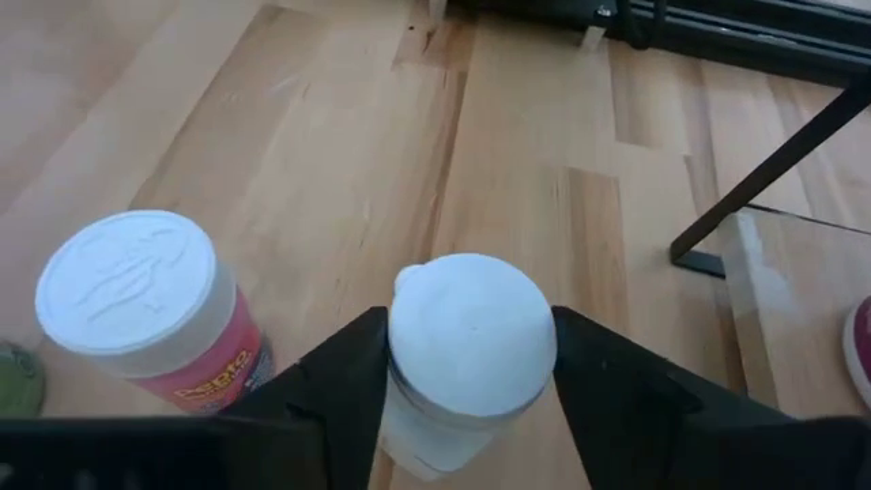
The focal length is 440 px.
Does the red label appear to the left or to the right of the white cap at [472, 331] in the frame?
left
Is the white cap at [472, 331] less broad than 0.02 meters? Reply YES or NO.
NO
